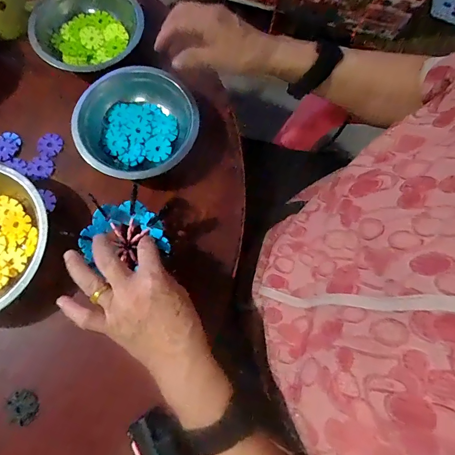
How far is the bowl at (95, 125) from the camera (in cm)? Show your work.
Opposite edges: (71, 123), (199, 123)
Physical span ≈ 15.7 cm
Span in pixels = 199 − 71 = 128 px
Focal length ≈ 350 px
Depth = focal length × physical span / span in pixels = 350 × 15.7 / 128 = 42.9 cm
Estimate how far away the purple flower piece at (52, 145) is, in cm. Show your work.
Opposite edges: (36, 145), (63, 145)
Physical span ≈ 3.4 cm
Span in pixels = 63 − 36 = 27 px
Depth = focal length × physical span / span in pixels = 350 × 3.4 / 27 = 44.1 cm
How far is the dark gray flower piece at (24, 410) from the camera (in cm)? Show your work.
Opposite edges: (23, 388), (23, 427)
Physical span ≈ 3.9 cm
Span in pixels = 427 − 388 = 39 px
Depth = focal length × physical span / span in pixels = 350 × 3.9 / 39 = 35.0 cm
